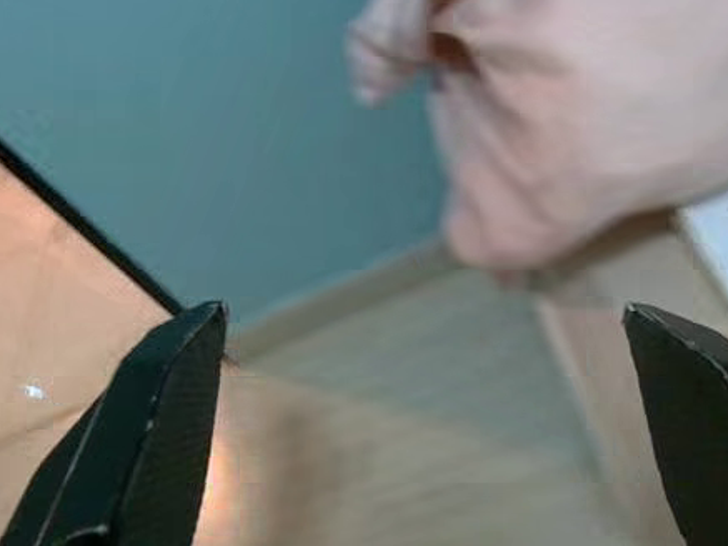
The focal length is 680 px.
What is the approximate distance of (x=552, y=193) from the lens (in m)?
0.236

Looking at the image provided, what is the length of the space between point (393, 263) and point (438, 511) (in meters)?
0.302

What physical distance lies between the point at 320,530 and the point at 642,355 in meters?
0.778

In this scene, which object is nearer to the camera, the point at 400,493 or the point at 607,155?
the point at 607,155

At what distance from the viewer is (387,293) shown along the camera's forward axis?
93.3 centimetres

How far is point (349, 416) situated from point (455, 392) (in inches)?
5.62

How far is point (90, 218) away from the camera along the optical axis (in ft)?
2.597

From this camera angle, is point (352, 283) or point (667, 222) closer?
point (667, 222)

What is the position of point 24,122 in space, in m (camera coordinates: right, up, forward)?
(-0.347, 0.155, 0.686)

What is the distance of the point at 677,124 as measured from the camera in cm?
21.1

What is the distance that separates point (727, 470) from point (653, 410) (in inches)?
0.87

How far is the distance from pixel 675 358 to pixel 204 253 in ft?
2.530

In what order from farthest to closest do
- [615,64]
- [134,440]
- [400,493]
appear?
1. [400,493]
2. [615,64]
3. [134,440]

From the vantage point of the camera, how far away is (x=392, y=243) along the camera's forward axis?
0.837 m

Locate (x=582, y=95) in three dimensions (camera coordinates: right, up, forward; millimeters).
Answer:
(71, 58, 215)

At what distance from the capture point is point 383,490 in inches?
32.34

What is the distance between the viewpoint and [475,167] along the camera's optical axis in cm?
26.9

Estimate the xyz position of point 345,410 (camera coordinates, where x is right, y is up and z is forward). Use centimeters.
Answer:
(-2.3, -17.6, 88.8)

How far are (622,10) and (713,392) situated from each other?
0.160 metres

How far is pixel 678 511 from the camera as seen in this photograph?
96mm

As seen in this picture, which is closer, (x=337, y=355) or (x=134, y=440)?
(x=134, y=440)

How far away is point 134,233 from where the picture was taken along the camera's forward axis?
0.807 m

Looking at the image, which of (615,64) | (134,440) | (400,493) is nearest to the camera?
(134,440)
